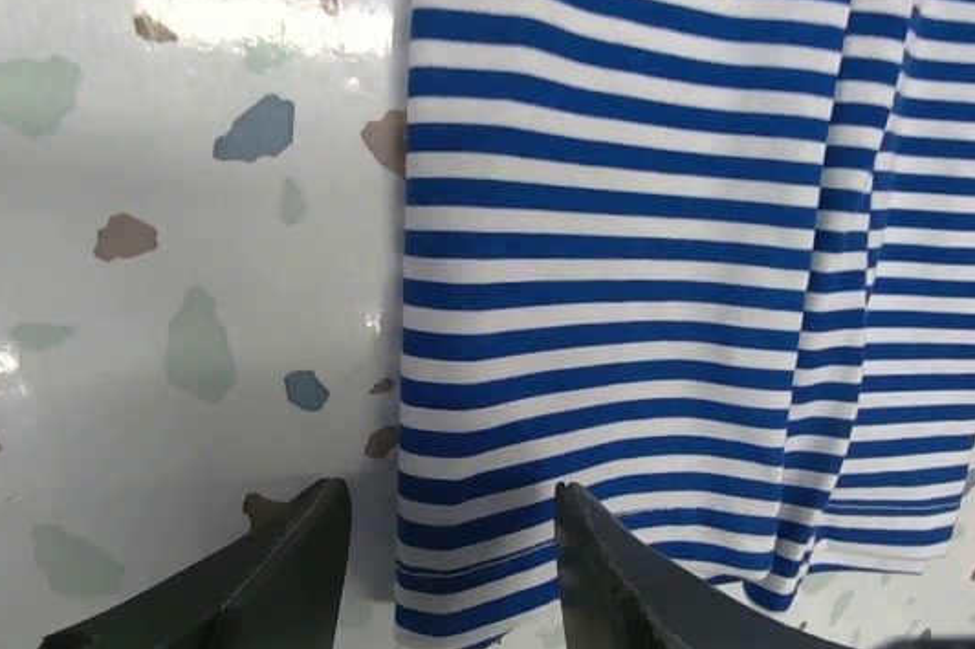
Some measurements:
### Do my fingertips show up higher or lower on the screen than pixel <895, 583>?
Higher

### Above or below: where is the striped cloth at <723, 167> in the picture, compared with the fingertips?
Above

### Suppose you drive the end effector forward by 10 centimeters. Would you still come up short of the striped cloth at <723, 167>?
No

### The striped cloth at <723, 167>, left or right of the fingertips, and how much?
6 centimeters to the right

